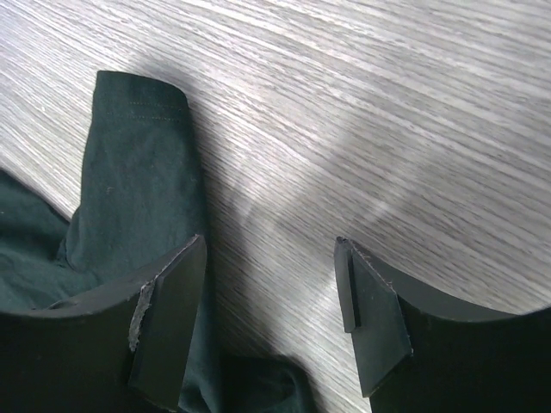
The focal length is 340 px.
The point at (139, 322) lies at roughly 8.0 centimetres from the camera.
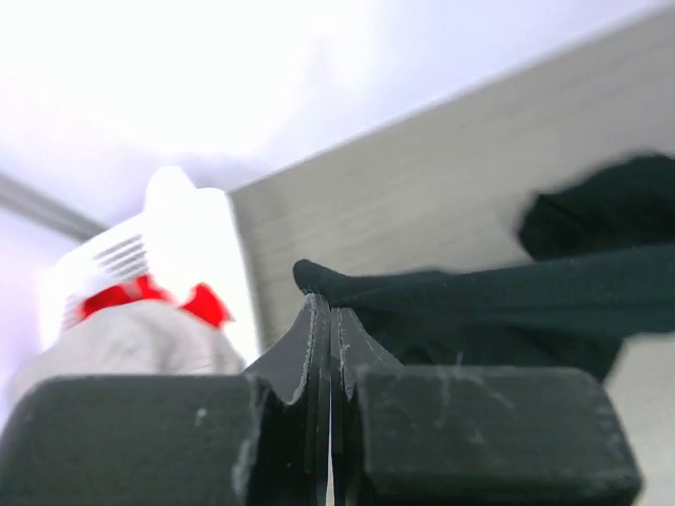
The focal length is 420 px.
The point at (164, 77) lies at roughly 42.6 centimetres from the camera.
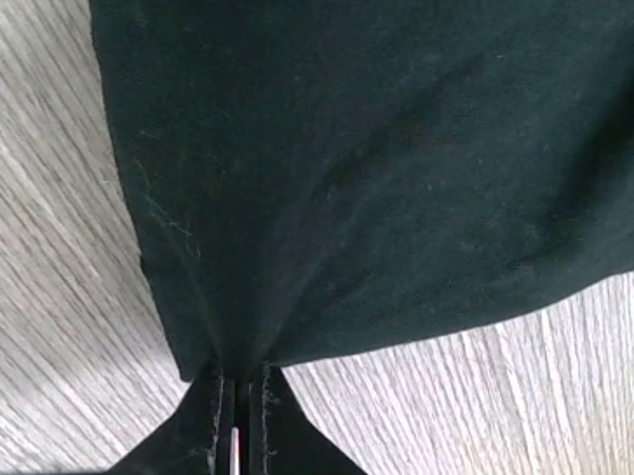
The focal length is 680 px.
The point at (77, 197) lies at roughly 12.8 centimetres from the camera.
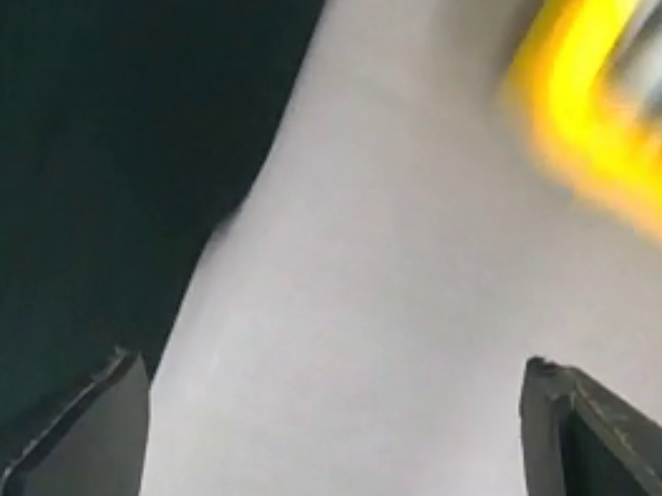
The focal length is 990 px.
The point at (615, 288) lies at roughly 31.3 centimetres from the camera.
